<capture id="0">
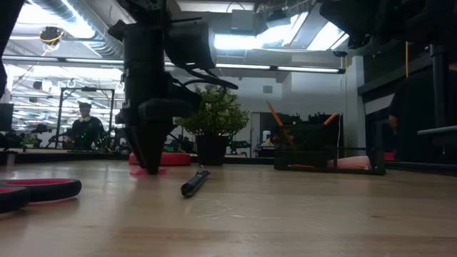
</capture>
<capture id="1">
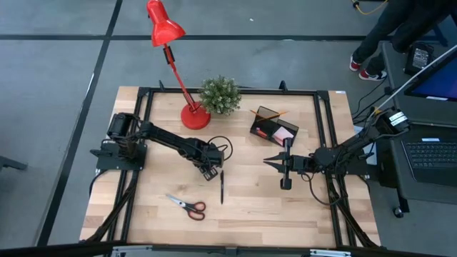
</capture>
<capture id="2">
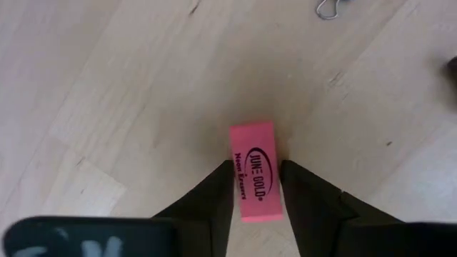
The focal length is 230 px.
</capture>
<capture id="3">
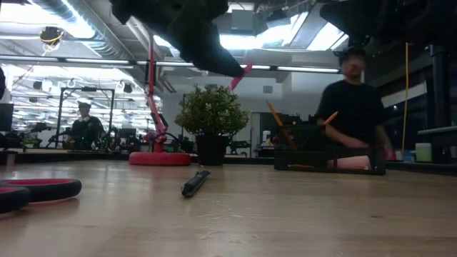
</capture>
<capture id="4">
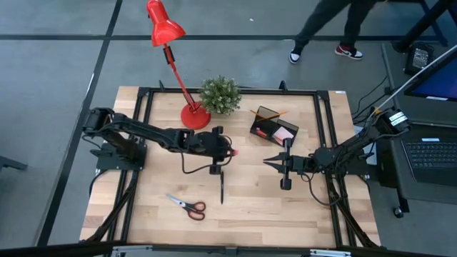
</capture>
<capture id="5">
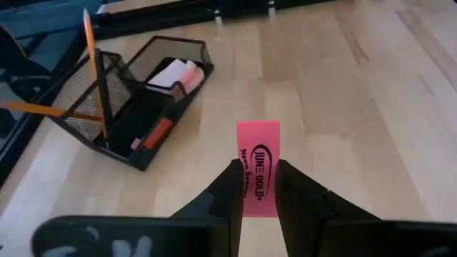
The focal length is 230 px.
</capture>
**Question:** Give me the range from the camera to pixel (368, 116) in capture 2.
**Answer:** Along the camera's viewing axis, pixel (368, 116) in capture 2 is 94 mm out.

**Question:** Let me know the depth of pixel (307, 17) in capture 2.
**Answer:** From the lens, pixel (307, 17) in capture 2 is about 88 mm away.

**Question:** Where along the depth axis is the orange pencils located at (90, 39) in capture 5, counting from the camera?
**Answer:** The range from the camera to the orange pencils located at (90, 39) in capture 5 is 285 mm.

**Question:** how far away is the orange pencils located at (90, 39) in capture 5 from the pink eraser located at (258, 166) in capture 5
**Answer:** The vector from the pink eraser located at (258, 166) in capture 5 to the orange pencils located at (90, 39) in capture 5 has a length of 296 mm.

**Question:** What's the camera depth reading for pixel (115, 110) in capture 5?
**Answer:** Pixel (115, 110) in capture 5 has a depth from the camera of 322 mm.

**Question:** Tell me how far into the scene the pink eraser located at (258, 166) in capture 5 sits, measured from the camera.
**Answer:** The range from the camera to the pink eraser located at (258, 166) in capture 5 is 96 mm.

